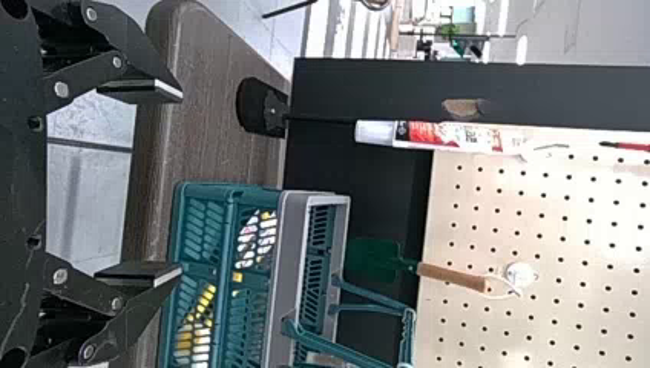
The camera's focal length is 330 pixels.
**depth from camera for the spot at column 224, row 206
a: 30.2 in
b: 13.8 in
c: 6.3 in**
b: 13.8 in

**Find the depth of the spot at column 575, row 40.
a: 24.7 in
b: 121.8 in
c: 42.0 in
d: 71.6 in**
b: 121.8 in

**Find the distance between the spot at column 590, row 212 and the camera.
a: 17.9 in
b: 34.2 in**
a: 17.9 in

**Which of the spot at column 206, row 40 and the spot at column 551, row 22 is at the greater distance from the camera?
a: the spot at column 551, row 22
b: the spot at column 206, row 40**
a: the spot at column 551, row 22

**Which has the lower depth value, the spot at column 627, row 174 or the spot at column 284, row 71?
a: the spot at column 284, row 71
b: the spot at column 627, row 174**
b: the spot at column 627, row 174

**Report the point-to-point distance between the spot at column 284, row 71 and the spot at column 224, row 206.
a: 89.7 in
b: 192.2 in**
a: 89.7 in

